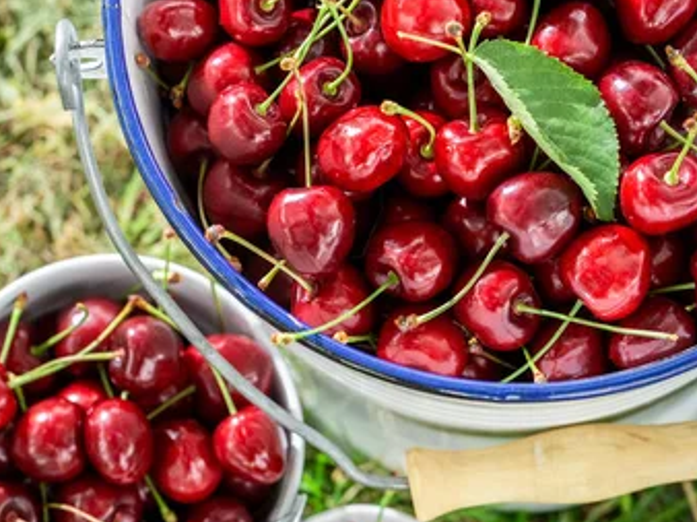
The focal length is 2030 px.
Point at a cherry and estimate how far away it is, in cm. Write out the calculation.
Location: (537, 213)
Edge pixels: (487, 205), (580, 221)
Size in the image = sqrt((580 - 487)^2 + (221 - 205)^2) = 94 px
Actual size: about 2.3 cm
Depth = focal length * actual size / size in the image = 2030 * 2.3 / 94 = 49.7 cm
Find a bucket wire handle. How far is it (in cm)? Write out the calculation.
Location: (157, 291)
Edge pixels: (58, 23), (372, 490)
Size in the image = sqrt((372 - 58)^2 + (490 - 23)^2) = 563 px
Actual size: about 14.4 cm
Depth = focal length * actual size / size in the image = 2030 * 14.4 / 563 = 51.9 cm
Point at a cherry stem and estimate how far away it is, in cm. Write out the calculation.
Location: (592, 322)
Edge pixels: (514, 306), (677, 339)
Size in the image = sqrt((677 - 514)^2 + (339 - 306)^2) = 166 px
Actual size: about 4.0 cm
Depth = focal length * actual size / size in the image = 2030 * 4.0 / 166 = 48.9 cm
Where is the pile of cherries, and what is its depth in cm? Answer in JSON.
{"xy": [108, 454], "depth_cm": 58.0}
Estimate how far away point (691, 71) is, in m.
0.489
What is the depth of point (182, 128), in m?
0.531
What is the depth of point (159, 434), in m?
0.604
